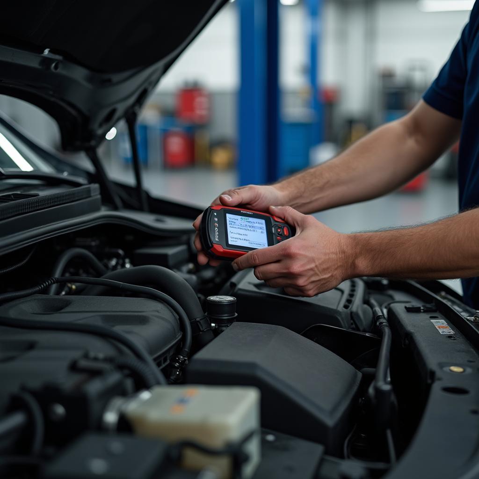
| the diagnostic scanner at pixel (240, 232) distance from viewpoint | 1.77 m |
| depth to the black plastic engine cover at pixel (284, 380) | 1.35 m |
| d(the black plastic engine cover at pixel (284, 380), the diagnostic scanner at pixel (240, 232)) | 0.48 m |
| the surface at (355, 258) camera range | 1.70 m |
